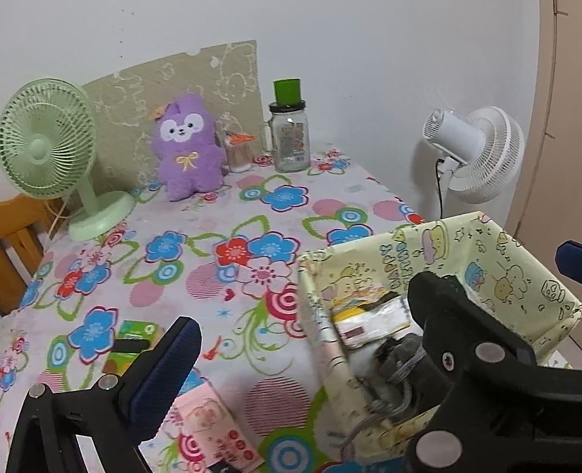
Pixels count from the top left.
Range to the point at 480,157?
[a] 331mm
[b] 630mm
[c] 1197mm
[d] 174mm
[b] 630mm
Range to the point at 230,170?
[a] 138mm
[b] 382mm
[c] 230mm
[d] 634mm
[d] 634mm
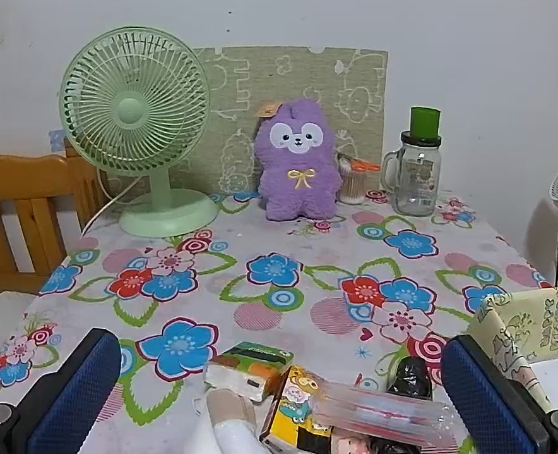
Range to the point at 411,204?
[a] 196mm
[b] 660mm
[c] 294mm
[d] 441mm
[b] 660mm
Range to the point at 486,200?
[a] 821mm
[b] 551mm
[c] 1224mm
[a] 821mm
